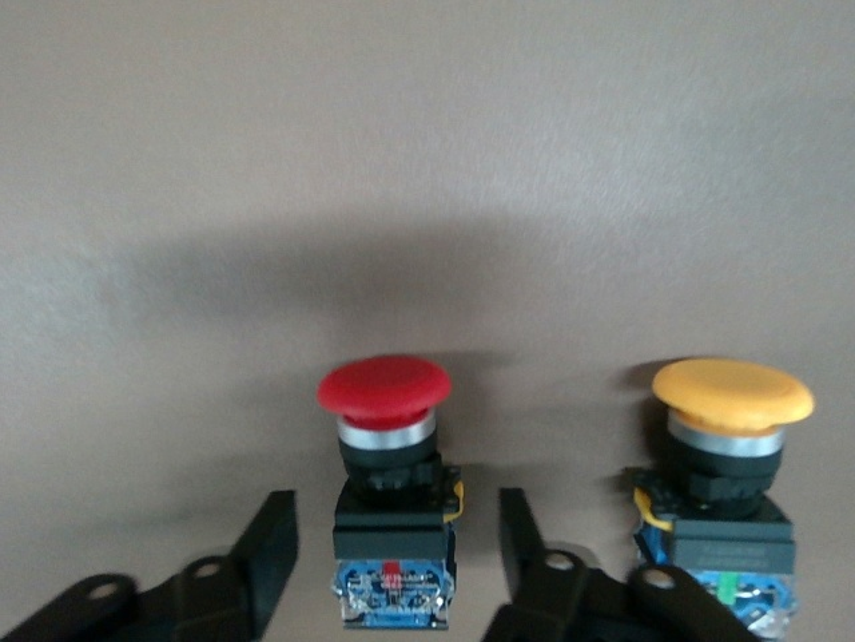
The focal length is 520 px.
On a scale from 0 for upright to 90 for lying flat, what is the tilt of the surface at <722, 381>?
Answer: 9°
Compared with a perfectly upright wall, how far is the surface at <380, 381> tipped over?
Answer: 10°
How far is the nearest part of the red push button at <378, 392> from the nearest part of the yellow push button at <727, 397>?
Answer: 5.8 cm
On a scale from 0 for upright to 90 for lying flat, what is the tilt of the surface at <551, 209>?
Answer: 90°
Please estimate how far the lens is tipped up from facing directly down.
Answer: 11°
